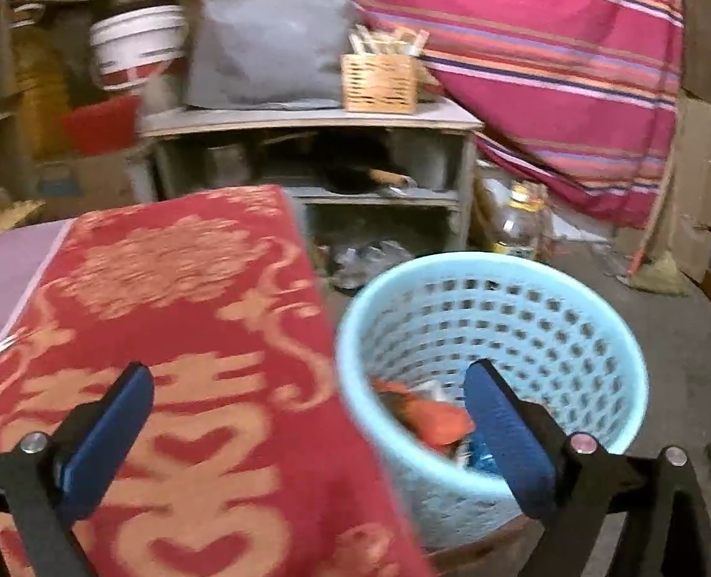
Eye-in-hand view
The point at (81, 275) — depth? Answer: 37.2 cm
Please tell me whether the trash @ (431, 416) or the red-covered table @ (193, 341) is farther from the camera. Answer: the trash
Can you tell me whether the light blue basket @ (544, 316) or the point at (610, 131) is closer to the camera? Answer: the light blue basket @ (544, 316)
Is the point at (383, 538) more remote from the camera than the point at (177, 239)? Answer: no
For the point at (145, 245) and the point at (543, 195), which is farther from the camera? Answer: the point at (543, 195)
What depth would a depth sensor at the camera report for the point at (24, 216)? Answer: 66.8 cm
